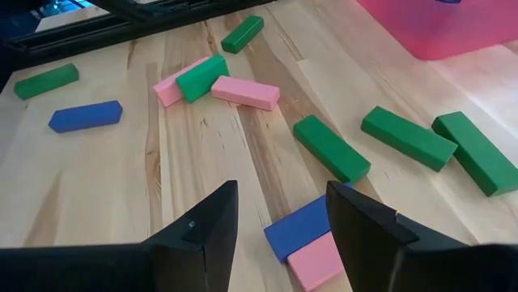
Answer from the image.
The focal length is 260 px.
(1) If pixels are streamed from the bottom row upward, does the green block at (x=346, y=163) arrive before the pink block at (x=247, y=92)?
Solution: Yes
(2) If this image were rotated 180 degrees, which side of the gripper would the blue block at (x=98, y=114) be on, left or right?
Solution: Right
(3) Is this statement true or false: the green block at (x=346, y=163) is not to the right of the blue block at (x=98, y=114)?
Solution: False
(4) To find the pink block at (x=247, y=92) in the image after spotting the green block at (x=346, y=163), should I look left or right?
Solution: Left
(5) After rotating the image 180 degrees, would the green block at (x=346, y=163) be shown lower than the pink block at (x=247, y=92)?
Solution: No
